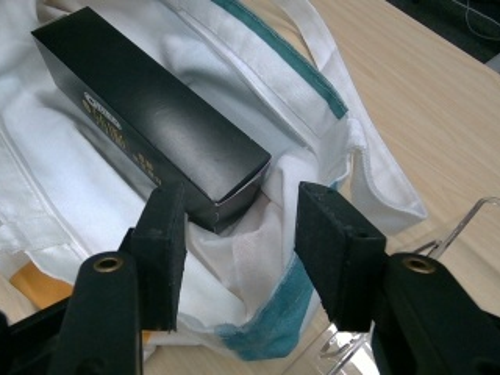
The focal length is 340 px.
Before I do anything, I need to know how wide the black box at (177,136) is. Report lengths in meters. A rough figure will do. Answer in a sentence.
To fit around the black box at (177,136), the fingers should spread 0.06 m.
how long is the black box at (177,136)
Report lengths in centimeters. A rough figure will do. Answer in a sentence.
The span of the black box at (177,136) along its longest direction is 19 cm.
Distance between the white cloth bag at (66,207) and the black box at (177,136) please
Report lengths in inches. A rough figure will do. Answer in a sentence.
The distance separating the white cloth bag at (66,207) and the black box at (177,136) is roughly 3 in.
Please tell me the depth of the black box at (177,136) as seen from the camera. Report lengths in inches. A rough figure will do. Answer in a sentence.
From where the picture was taken, the black box at (177,136) is about 8 in away.
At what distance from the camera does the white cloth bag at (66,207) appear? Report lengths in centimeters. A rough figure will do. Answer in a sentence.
The white cloth bag at (66,207) has a depth from the camera of 21 cm.
